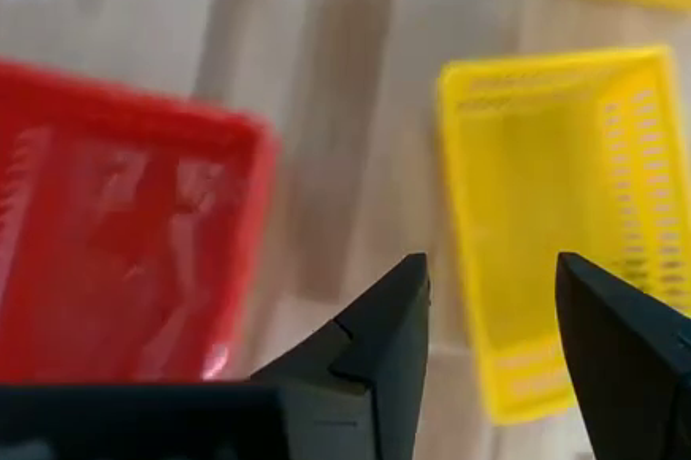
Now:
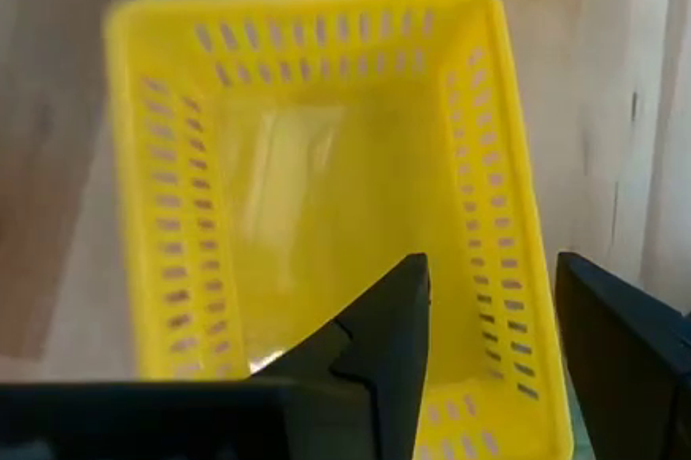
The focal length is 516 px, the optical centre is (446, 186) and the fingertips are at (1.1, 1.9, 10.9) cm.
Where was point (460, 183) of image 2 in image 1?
[615, 180]
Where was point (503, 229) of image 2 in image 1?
[663, 214]
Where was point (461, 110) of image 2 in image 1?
[622, 129]
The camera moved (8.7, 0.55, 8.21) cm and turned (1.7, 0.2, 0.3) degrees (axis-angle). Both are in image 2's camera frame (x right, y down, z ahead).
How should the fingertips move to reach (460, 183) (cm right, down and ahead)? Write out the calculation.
Same point in image 1: (615, 180)
Lens distortion: small
Without the rotation = (615, 180) rotated by (-1.7, -0.2, -0.3) degrees = (613, 194)
Shift in x = 613 − 460 = 153 px
Pixels from centre = 613 − 446 = 167 px
Depth = (focal length × move right − pixels from centre × move ahead) / shift = (516 × 8.7 − 167 × 8.21) / 153 = (4489.2 − 1371.07) / 153 = 3118.13 / 153 = 20.4 cm
Right of the camera = (x − centre x) × depth / focal length = (460 − 446) × 20.4 / 516 = 0.6 cm
Down from the camera = (y − centre y) × depth / focal length = (183 − 186) × 20.4 / 516 = -0.1 cm
Offset = (right, down, depth) − fingertips = (0.6, -0.1, 20.4) − (1.1, 1.9, 10.9) = (-0.5, -2.0, 9.5) cm
Between the fingers? no
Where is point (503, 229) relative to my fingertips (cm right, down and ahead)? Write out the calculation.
Same point in image 1: (663, 214)
Lens distortion: small
Without the rotation = (663, 214) rotated by (-1.7, -0.2, -0.3) degrees = (662, 228)
Shift in x = 662 − 503 = 159 px
Pixels from centre = 662 − 446 = 216 px
Depth = (focal length × move right − pixels from centre × move ahead) / shift = (516 × 8.7 − 216 × 8.21) / 159 = (4489.2 − 1773.36) / 159 = 2715.84 / 159 = 17.1 cm
Right of the camera = (x − centre x) × depth / focal length = (503 − 446) × 17.1 / 516 = 1.9 cm
Down from the camera = (y − centre y) × depth / focal length = (229 − 186) × 17.1 / 516 = 1.4 cm
Offset = (right, down, depth) − fingertips = (1.9, 1.4, 17.1) − (1.1, 1.9, 10.9) = (0.8, -0.5, 6.2) cm
Between the fingers? no
